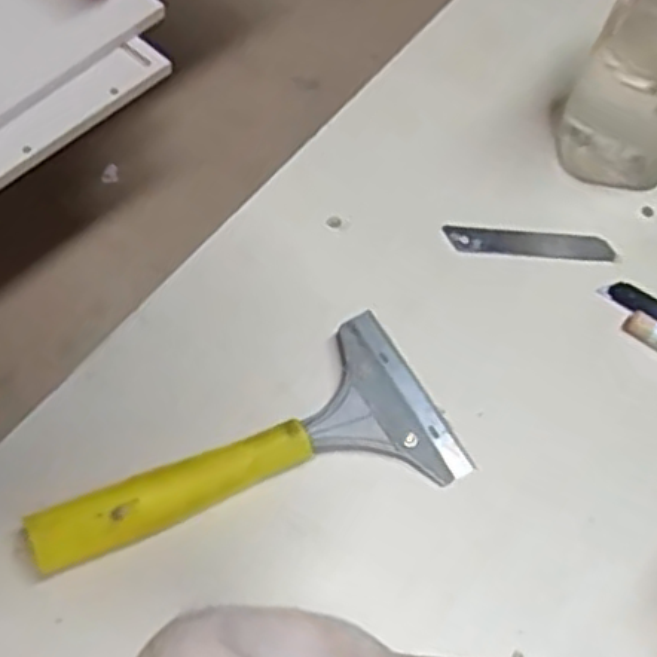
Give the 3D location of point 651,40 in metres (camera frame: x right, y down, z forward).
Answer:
(0.187, -0.166, 0.543)

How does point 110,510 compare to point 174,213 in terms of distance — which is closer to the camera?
point 110,510

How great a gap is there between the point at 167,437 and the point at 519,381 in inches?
7.56

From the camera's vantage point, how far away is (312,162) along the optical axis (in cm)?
56.5

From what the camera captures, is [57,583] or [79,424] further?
[79,424]

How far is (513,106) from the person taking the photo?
589mm

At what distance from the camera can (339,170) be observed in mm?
565

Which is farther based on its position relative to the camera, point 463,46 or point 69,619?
point 463,46

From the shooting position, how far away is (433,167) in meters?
0.565

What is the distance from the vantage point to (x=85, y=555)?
417 millimetres

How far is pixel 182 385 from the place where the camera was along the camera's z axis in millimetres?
498

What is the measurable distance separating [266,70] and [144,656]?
1.437 m

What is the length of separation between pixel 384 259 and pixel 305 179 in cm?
6.9

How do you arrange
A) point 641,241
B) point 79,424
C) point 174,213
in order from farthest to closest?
point 174,213 → point 641,241 → point 79,424

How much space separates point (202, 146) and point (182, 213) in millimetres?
210

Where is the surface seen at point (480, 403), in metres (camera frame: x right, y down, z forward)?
(0.081, 0.040, 0.493)

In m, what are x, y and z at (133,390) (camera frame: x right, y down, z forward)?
(-0.105, 0.033, 0.491)

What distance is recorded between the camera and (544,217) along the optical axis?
553mm

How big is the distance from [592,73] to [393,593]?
32.2 centimetres

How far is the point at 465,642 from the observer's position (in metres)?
0.431

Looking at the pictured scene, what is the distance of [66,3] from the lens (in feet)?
3.645

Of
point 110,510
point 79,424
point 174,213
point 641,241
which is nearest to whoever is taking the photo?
point 110,510

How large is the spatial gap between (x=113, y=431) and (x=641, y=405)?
0.283 meters
